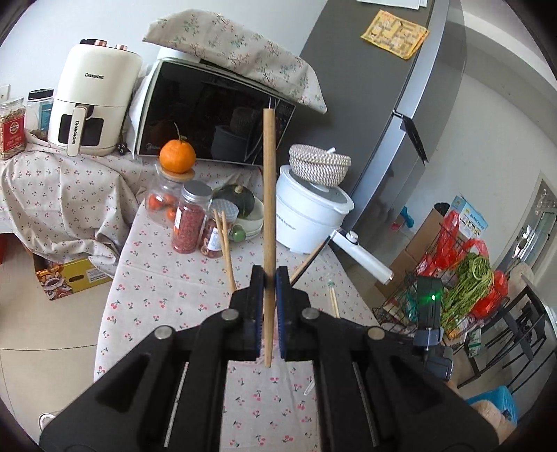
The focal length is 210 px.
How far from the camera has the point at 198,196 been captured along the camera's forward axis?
36.1 cm

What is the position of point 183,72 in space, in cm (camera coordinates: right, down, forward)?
(-19.6, -33.6, 37.8)

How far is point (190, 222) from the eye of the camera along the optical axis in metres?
0.386

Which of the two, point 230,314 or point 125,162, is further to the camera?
point 125,162

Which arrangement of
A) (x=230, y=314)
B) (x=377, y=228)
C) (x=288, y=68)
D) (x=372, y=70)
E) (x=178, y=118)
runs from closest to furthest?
1. (x=230, y=314)
2. (x=178, y=118)
3. (x=288, y=68)
4. (x=372, y=70)
5. (x=377, y=228)

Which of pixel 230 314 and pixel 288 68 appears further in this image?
pixel 288 68

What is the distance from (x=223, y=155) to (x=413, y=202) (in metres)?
2.630

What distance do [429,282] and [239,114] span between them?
0.578 metres

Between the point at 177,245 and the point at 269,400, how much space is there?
0.340 meters

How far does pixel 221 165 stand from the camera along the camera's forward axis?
0.674 m

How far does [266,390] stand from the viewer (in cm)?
25.0

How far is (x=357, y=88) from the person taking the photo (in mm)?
638

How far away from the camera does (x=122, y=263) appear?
329mm

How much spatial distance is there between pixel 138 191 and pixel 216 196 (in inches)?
9.68

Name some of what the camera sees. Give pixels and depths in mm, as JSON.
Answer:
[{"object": "single wooden chopstick", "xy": [268, 194], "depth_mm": 122}]

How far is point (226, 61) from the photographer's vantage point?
0.399 metres

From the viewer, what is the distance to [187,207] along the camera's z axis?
373mm

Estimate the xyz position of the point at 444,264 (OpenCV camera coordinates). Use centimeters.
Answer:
(48.9, 12.7, 44.0)
